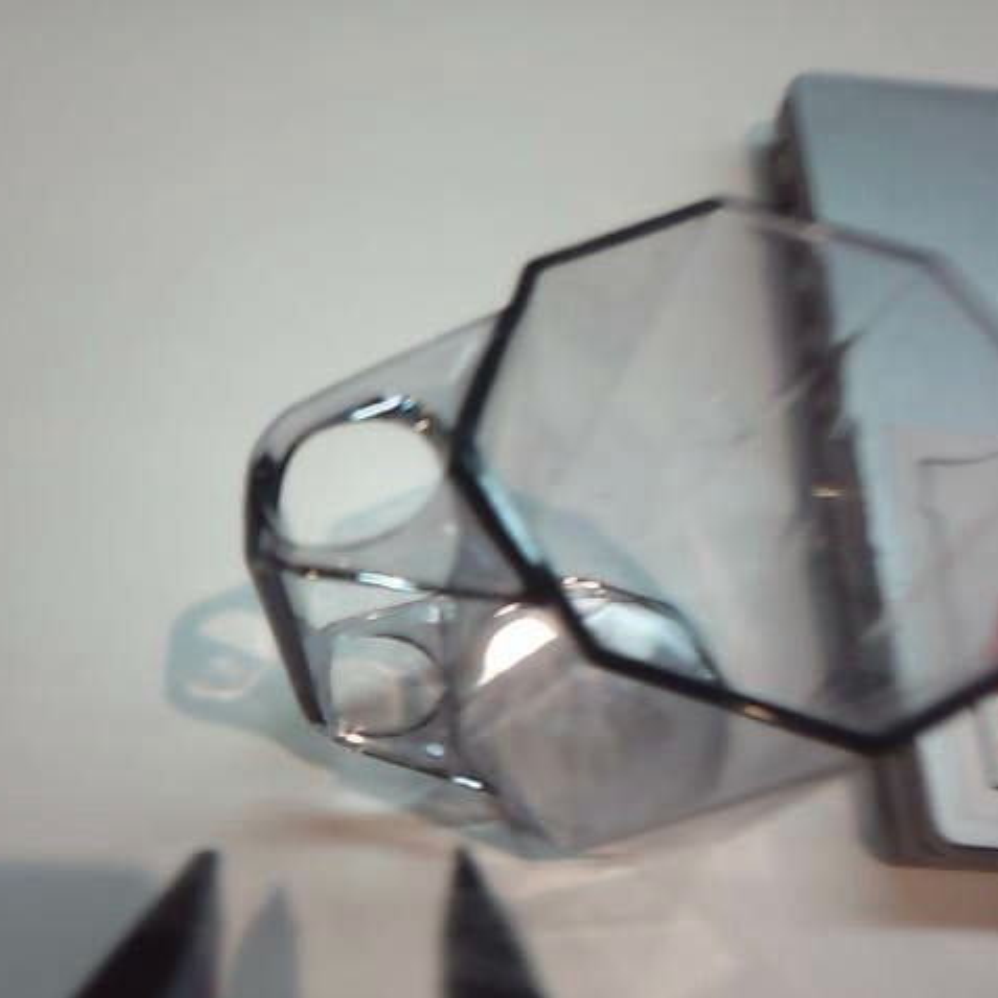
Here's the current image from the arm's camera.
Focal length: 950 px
From the jaws, how far left or right is the cup at [662, 568]? Answer in cm. A rough figure will do. Say it as you would aloud. Right by six centimetres
How much should the end effector move right or left, up or down, and forward or back to get to the laptop at [976, 252]? Answer in cm. A rough figure will do. Say it as you would aloud. Right by fifteen centimetres, up by two centimetres, forward by nineteen centimetres
How far is it, along the gripper's heading, from the fingertips to the cup at [662, 568]? Answer in cm. A rough figure will do. Say it as you would aloud. Twelve centimetres
